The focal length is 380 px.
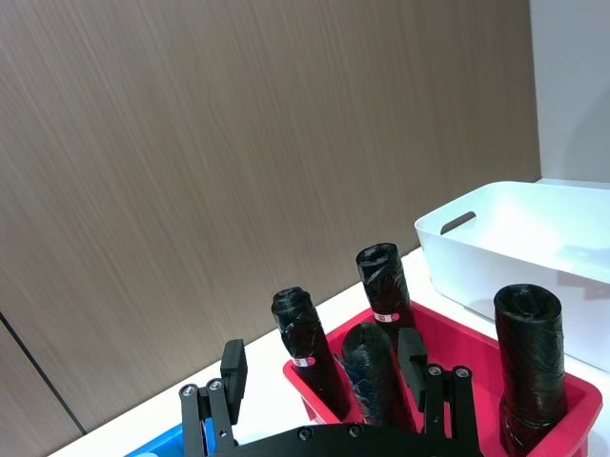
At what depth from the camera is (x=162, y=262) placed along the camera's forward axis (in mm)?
520

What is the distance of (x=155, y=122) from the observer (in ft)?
1.591

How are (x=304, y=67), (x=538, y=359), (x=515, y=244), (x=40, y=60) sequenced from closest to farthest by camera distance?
1. (x=538, y=359)
2. (x=40, y=60)
3. (x=304, y=67)
4. (x=515, y=244)

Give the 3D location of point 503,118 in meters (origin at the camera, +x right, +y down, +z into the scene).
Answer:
(0.404, -0.218, 0.764)

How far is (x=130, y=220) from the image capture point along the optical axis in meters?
0.493

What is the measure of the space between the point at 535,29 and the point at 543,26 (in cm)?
1.6

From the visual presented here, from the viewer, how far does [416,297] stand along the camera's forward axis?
1.922ft

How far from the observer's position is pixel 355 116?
61.3cm

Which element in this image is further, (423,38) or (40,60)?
(423,38)

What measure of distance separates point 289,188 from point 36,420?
460 mm

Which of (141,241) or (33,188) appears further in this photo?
(141,241)

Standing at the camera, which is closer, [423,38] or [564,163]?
[423,38]

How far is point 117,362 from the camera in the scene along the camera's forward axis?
517 millimetres

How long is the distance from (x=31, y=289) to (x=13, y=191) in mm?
121

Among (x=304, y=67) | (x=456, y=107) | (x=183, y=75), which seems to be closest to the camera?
(x=183, y=75)

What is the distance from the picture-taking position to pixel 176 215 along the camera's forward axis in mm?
518

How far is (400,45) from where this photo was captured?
625 mm

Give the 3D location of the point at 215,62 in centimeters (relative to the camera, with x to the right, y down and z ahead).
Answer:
(-12.3, -21.9, 50.4)

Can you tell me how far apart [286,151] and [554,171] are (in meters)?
0.625

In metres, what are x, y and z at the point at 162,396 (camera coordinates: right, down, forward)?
(-0.211, 0.251, 0.543)

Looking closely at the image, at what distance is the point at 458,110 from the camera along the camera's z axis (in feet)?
2.323

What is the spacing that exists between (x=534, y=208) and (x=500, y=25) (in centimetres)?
38.6
